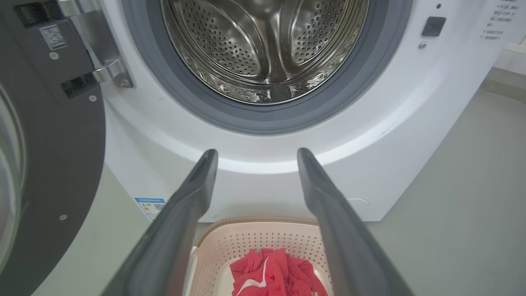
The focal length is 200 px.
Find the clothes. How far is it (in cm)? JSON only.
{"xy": [275, 273], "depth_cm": 34.8}
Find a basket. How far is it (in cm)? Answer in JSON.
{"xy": [254, 243], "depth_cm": 45.2}
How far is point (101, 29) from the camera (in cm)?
24.4
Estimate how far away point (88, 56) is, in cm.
23.2
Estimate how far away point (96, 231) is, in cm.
54.6
